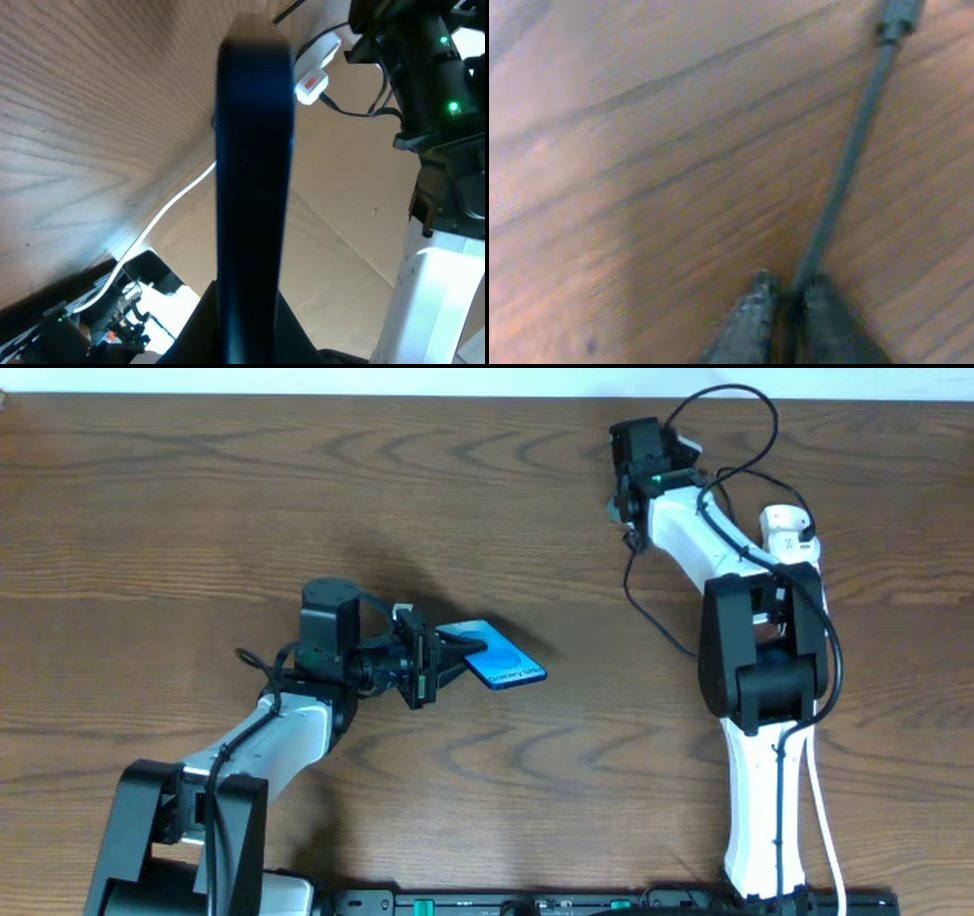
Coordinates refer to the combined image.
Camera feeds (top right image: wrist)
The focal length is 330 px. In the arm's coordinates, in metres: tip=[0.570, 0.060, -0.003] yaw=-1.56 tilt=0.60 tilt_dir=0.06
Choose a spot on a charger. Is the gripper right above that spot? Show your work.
Charger: pixel (849, 173)
Spot straight below the gripper: (779, 300)
Offset right in the picture ≈ 0.020 m
Offset up in the picture ≈ 0.037 m
Picture right, in the arm's axes = (cos(yaw), sin(yaw)) = (cos(-1.56), sin(-1.56)) = (0.011, -1.000)
Picture up, in the arm's axes = (-sin(yaw), cos(yaw)) = (1.000, 0.011)
Move = offset right × picture right + offset up × picture up = 0.020 × (0.011, -1.000) + 0.037 × (1.000, 0.011) = (0.037, -0.020) m
Target = tip + move = (0.570, 0.060) + (0.037, -0.020) = (0.607, 0.040) m
Distance to move = √(0.037² + (-0.020)²) = 0.042 m
Lined up (within 0.02 m)? 0.042 ≥ 0.02, so no
